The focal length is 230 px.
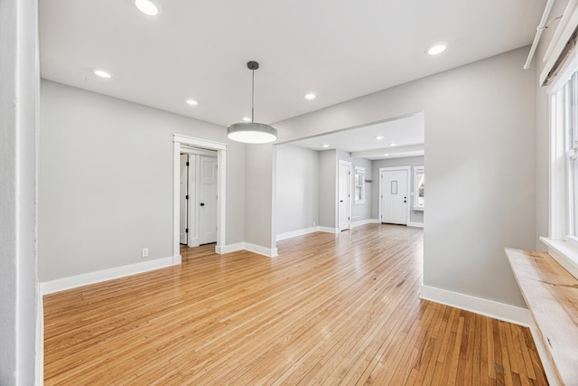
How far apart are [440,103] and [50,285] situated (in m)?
5.11

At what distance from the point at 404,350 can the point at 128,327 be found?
243cm

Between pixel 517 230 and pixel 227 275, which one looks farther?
pixel 227 275

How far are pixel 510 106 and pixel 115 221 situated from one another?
4.95 metres

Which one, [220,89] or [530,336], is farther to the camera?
[220,89]

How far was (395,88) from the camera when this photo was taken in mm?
2926

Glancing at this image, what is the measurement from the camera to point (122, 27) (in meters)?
1.96

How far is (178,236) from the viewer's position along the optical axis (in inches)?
157

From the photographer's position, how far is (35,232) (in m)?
0.62

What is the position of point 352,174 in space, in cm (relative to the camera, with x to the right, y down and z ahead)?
(222, -63, 805)

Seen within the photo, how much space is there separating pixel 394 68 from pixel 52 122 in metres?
4.13

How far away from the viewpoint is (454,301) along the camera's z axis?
2502 mm

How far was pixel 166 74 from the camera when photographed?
2707mm

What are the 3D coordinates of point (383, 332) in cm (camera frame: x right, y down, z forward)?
(85, 126, 209)

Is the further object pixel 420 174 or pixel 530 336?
pixel 420 174

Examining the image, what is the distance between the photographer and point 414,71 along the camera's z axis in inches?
102

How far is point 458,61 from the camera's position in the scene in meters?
2.41

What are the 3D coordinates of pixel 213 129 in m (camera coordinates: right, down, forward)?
(-1.48, -1.24, 4.54)

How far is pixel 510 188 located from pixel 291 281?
2.68 meters

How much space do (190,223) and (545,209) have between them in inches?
220

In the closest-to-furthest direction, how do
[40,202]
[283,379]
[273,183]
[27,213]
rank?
1. [27,213]
2. [283,379]
3. [40,202]
4. [273,183]

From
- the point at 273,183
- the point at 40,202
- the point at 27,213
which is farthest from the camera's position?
the point at 273,183

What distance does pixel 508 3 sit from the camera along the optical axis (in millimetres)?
1695
